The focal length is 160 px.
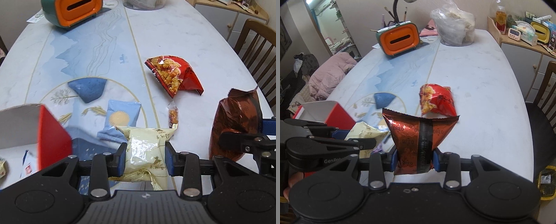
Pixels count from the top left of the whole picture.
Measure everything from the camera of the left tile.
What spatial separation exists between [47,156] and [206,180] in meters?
0.238

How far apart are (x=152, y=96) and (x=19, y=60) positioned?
43.9 cm

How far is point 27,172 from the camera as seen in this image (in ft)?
0.684

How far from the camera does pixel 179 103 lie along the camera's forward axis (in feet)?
1.008

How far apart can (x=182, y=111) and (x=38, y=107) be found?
24.9cm

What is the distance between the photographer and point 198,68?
1.188 feet

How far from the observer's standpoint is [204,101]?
31.2 cm

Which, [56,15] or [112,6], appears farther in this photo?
[112,6]

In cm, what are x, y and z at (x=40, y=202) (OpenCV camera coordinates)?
(-4.1, 3.8, 4.8)

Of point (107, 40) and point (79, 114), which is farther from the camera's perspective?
point (107, 40)

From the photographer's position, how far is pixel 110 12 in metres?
0.522

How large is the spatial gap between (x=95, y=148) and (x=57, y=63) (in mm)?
259

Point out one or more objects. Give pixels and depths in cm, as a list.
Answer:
- red snack bag (174, 73): 26.9 cm
- cream packet (145, 149): 13.8 cm
- blue packet (120, 120): 26.9 cm
- table (200, 38): 43.8 cm
- red-sided box (52, 137): 18.6 cm

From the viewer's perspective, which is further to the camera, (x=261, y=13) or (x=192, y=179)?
(x=261, y=13)

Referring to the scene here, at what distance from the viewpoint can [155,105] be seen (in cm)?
30.5

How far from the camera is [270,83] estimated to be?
26.99 inches

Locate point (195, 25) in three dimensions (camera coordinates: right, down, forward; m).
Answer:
(0.205, -0.310, 0.479)

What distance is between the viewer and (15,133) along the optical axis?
0.697 feet
